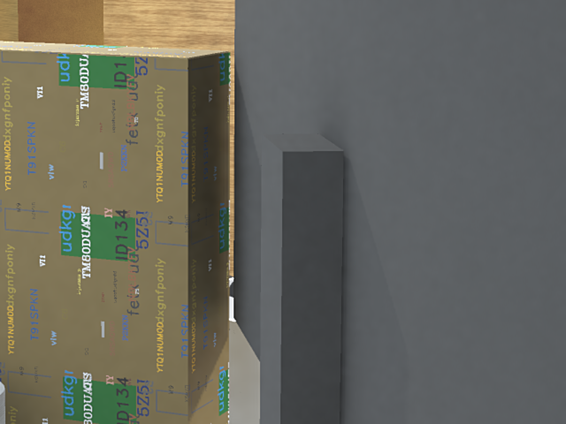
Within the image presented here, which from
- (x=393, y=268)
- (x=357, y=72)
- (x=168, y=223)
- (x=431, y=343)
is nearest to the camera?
(x=431, y=343)

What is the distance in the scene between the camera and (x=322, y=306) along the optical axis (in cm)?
70.8

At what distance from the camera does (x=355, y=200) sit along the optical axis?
0.685 m

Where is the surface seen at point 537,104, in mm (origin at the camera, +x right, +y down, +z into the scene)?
(67, -28, 454)

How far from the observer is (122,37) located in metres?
4.634

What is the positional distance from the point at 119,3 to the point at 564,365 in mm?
4258

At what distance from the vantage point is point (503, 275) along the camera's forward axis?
487mm

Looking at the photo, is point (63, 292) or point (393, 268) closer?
point (393, 268)

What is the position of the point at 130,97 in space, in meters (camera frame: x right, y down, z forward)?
(-0.087, -0.066, 0.990)

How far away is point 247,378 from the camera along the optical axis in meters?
1.109

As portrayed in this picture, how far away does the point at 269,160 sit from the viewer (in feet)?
2.390

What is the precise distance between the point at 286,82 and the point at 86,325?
0.256m

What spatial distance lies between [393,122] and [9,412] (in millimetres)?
508

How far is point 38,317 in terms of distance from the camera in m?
1.037

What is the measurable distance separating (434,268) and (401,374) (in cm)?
6.3

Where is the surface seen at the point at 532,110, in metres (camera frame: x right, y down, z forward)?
(0.066, -0.027, 0.457)

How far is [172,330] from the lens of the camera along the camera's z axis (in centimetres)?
100.3

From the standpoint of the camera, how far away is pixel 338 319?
71.0cm

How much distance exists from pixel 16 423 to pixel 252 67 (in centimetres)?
27.6

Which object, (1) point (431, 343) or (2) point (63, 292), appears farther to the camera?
(2) point (63, 292)

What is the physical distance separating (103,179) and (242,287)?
4.04 inches

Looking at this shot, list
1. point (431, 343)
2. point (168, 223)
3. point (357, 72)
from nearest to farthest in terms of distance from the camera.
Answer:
point (431, 343), point (357, 72), point (168, 223)
